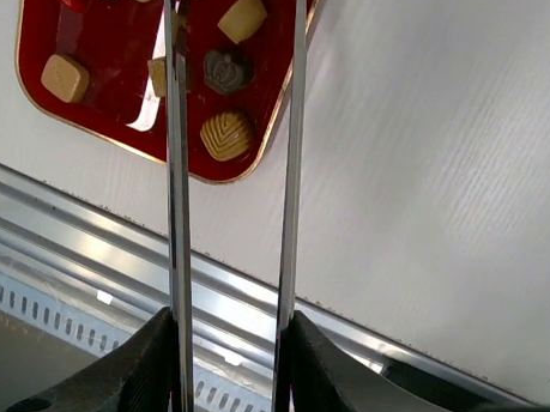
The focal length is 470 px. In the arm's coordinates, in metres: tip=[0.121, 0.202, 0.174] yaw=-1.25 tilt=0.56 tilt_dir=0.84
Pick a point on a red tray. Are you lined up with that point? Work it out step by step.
Red tray: pixel (112, 40)
Going straight down, the gripper lands at: (312, 195)
Error right in the picture ≈ -0.128 m
Error up in the picture ≈ 0.089 m
Picture right, in the arm's axes = (cos(yaw), sin(yaw)) = (cos(-1.25), sin(-1.25)) = (0.315, -0.949)
Picture up, in the arm's axes = (-sin(yaw), cos(yaw)) = (0.949, 0.315)
Move = error right × picture right + error up × picture up = -0.128 × (0.315, -0.949) + 0.089 × (0.949, 0.315) = (0.044, 0.150) m
Goal = tip + move = (0.121, 0.202) + (0.044, 0.150) = (0.165, 0.352) m
Length of the move = √(0.044² + 0.150²) = 0.156 m
Lined up (within 0.02 m)? 0.156 ≥ 0.02, so no
